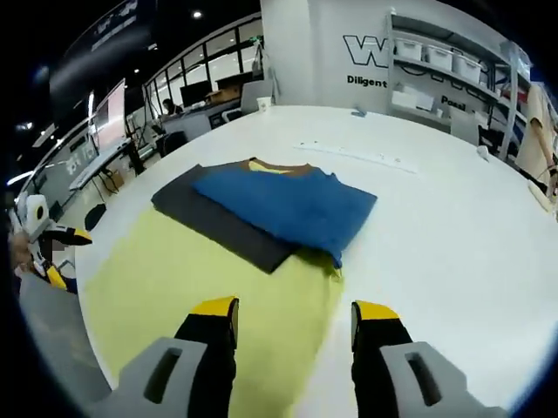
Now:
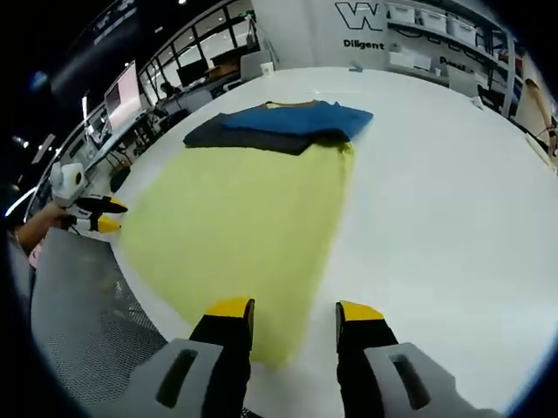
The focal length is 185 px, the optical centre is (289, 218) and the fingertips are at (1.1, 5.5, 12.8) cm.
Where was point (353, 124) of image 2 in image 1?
[350, 222]
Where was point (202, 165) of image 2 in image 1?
[167, 240]
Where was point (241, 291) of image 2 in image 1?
out of view
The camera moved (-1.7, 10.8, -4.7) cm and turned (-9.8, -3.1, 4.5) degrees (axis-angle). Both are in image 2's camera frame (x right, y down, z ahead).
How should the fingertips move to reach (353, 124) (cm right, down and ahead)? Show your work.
Match in image 1: (350, 222)
Lens distortion: too large to triangulate
Estimated depth: about 25.9 cm
Right of the camera: about 10.4 cm
Down from the camera: about -15.3 cm
From the fingertips = (right, down, depth) - fingertips = (10.4, -15.3, 25.9) - (1.1, 5.5, 12.8) = (9.3, -20.8, 13.1) cm
Would the fingertips close on that exact spot? no
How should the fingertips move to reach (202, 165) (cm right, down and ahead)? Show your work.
Match in image 1: (167, 240)
Lens distortion: too large to triangulate
Estimated depth: about 28.0 cm
Right of the camera: about -14.7 cm
Down from the camera: about -9.0 cm
From the fingertips = (right, down, depth) - fingertips = (-14.7, -9.0, 28.0) - (1.1, 5.5, 12.8) = (-15.8, -14.5, 15.2) cm
Would the fingertips close on that exact spot? no
